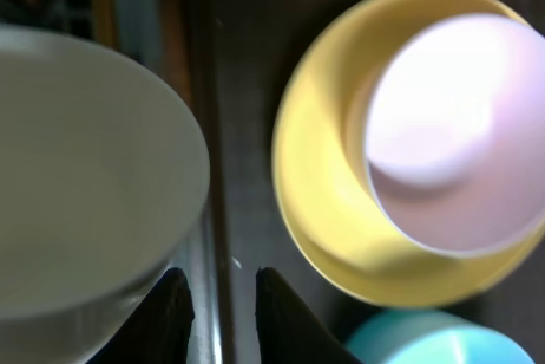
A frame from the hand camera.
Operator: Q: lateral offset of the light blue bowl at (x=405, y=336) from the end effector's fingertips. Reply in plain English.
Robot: Seen from the wrist camera, the light blue bowl at (x=405, y=336) is offset from the fingertips by 10.6 cm right.
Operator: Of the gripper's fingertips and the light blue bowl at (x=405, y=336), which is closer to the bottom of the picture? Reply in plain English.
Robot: The light blue bowl at (x=405, y=336) is closer to the bottom edge than the gripper's fingertips.
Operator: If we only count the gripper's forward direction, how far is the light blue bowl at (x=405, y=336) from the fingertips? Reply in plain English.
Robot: The light blue bowl at (x=405, y=336) lies ahead of the gripper tips, along the gripper axis, by 7.6 cm.
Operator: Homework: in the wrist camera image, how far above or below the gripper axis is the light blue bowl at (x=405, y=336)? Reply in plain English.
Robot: The TCP, moving up or down in the tool frame to center on the light blue bowl at (x=405, y=336), needs to go 11.4 cm down.
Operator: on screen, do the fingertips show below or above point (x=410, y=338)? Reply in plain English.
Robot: In the shot, the fingertips are above point (x=410, y=338).
